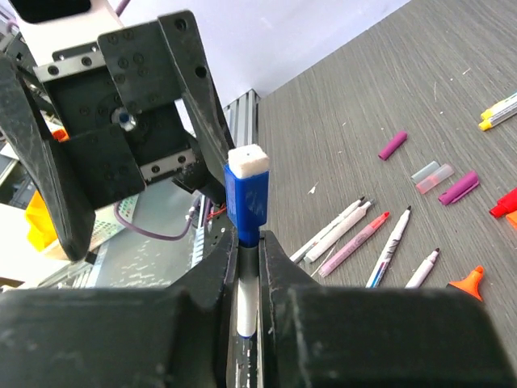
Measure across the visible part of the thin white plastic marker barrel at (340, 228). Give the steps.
True size ≈ 10.5 cm
Edges: (306, 260), (371, 202)
Size in the image = √((371 − 306)² + (260 − 202)²) = 87 px
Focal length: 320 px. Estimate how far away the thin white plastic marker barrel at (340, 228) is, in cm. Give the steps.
Distance from the camera = focal length × true size ÷ size in the image = 320 × 10.5 ÷ 87 = 38.6 cm
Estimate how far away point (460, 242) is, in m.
0.299
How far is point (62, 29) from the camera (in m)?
0.194
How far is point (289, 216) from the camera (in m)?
0.461
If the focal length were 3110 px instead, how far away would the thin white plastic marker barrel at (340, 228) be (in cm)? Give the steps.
Distance from the camera = focal length × true size ÷ size in the image = 3110 × 10.5 ÷ 87 = 375.3 cm
